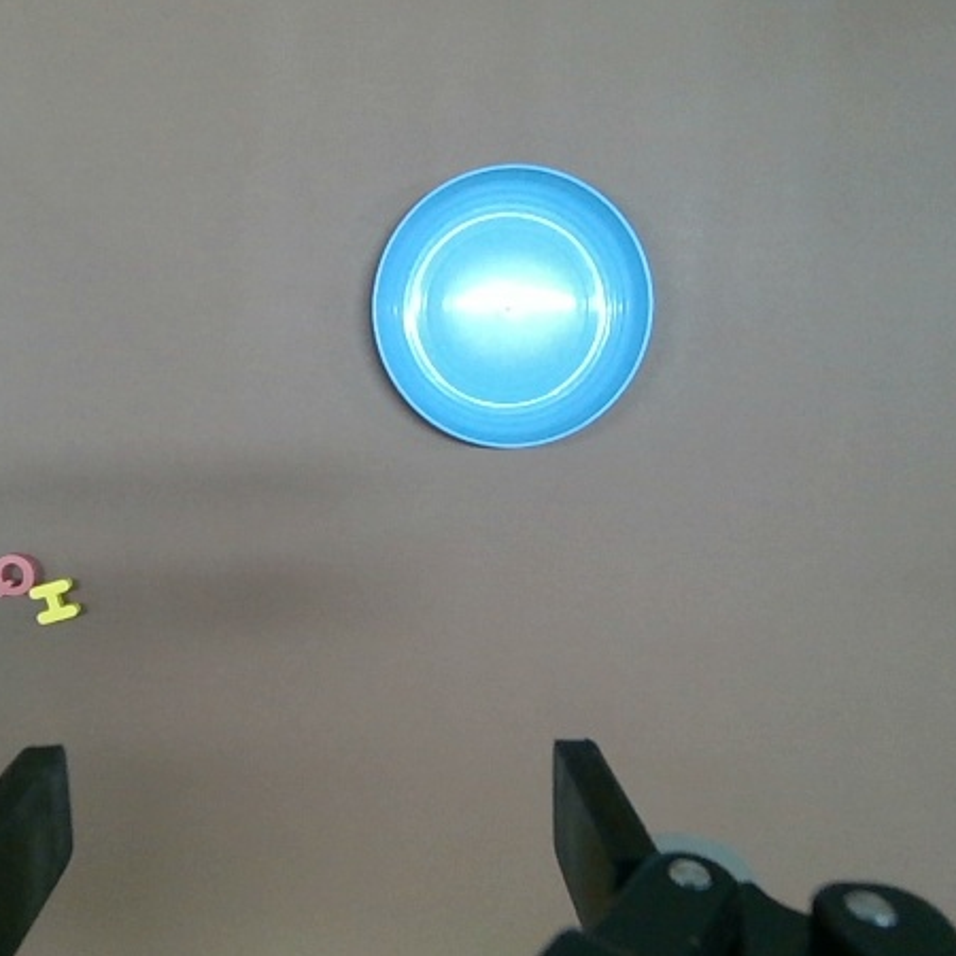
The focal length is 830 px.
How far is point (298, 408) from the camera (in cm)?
61.2
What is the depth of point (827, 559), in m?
0.617
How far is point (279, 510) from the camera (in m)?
0.620
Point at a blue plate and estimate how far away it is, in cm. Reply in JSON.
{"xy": [513, 292], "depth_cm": 59.5}
